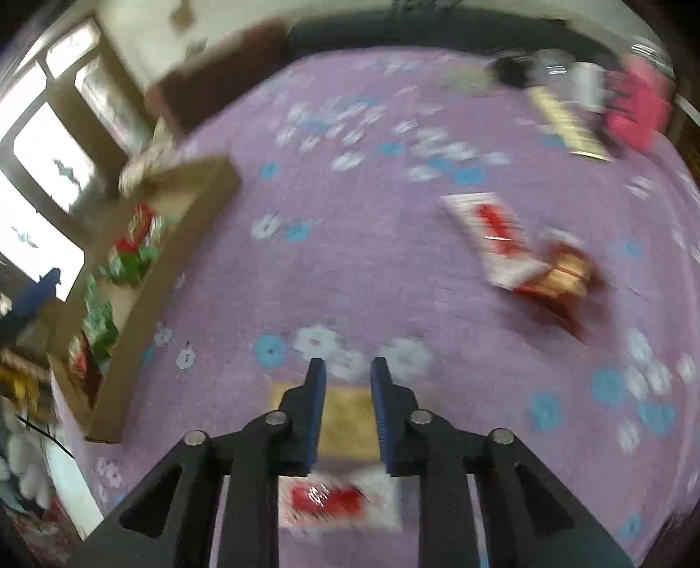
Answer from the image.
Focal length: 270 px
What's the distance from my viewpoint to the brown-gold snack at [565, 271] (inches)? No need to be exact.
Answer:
About 4in.
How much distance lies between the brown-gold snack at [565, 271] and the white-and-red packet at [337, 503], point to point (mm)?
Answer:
About 174mm.
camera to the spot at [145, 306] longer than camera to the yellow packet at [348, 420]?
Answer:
Yes.
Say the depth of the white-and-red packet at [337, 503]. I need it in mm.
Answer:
About 112mm.
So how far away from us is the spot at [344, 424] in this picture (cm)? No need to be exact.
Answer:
About 13cm.
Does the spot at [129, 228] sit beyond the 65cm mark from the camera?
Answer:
No.
